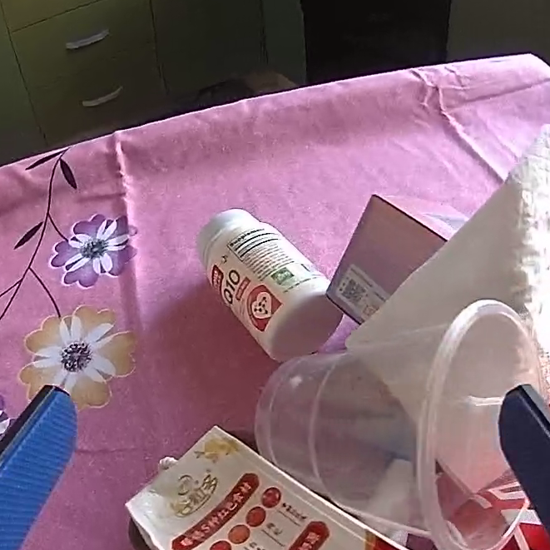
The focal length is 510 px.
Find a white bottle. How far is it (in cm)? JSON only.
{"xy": [265, 280], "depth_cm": 24.0}
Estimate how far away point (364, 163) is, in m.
0.37
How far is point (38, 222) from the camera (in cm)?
34.6
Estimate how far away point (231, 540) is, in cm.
14.7
